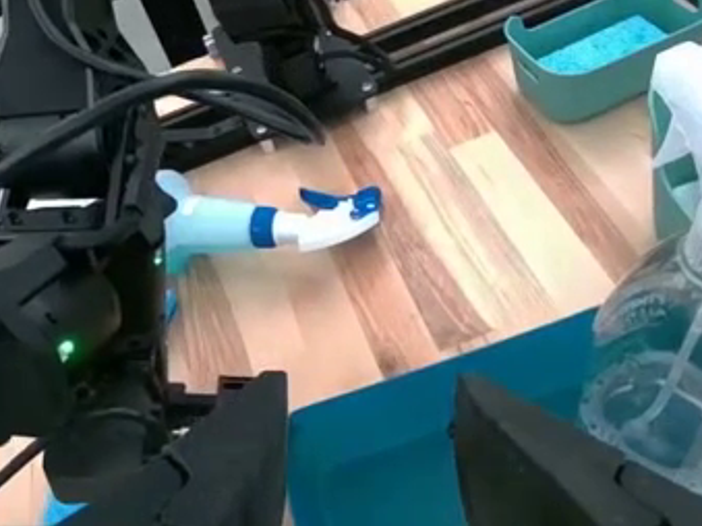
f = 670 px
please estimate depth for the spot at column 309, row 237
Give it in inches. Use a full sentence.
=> In camera coordinates, the spot at column 309, row 237 has a depth of 19.9 in.
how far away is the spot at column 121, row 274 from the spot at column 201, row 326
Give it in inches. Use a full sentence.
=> The estimated distance from the spot at column 121, row 274 to the spot at column 201, row 326 is 8.1 in.
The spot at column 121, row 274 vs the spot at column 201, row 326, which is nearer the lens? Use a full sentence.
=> From the camera's viewpoint, the closer of the spot at column 121, row 274 and the spot at column 201, row 326 is the spot at column 121, row 274.
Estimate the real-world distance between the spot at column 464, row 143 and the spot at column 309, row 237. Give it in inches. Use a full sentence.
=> The 3D distance between the spot at column 464, row 143 and the spot at column 309, row 237 comes to 7.1 in.
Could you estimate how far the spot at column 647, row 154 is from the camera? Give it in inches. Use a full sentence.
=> From the lens, the spot at column 647, row 154 is about 21.7 in away.
